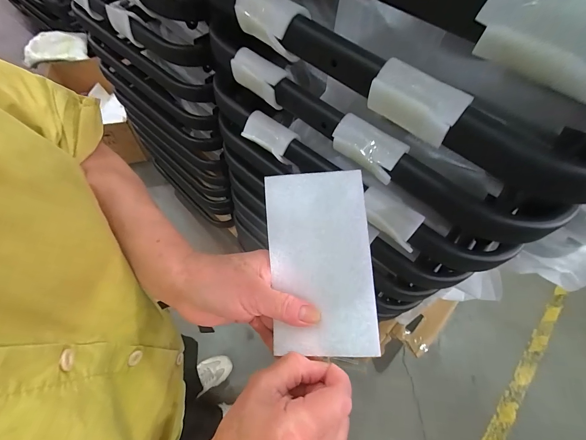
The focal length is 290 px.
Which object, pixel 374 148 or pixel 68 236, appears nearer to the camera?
pixel 68 236

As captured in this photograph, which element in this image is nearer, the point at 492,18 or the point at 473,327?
the point at 492,18

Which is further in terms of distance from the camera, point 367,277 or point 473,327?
point 473,327

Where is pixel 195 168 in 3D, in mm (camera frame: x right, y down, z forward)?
(-310, -162, 923)

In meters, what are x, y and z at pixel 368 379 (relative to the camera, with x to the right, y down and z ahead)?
(0.299, 0.629, 1.153)

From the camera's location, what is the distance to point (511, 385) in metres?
1.129

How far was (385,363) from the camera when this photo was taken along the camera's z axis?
113.0 cm

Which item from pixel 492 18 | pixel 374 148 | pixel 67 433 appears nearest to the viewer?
pixel 67 433

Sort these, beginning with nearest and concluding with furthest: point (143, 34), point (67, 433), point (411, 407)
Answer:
point (67, 433) → point (143, 34) → point (411, 407)

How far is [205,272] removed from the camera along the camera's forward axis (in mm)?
216

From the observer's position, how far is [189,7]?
49.0 cm

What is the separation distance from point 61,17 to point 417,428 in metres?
2.851

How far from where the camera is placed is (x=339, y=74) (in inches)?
11.97

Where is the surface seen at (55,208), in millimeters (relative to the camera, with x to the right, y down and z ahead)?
(-147, -7, 180)

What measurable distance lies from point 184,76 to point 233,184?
0.257 metres

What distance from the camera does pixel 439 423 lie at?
1.078 m

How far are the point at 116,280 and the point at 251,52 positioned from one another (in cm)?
33.6

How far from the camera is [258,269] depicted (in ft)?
0.754

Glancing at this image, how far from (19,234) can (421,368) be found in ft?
4.352

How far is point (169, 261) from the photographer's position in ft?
0.726

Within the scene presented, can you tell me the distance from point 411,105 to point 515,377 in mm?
1371

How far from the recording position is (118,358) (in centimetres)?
23.2

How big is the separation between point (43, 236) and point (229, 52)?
0.347 metres
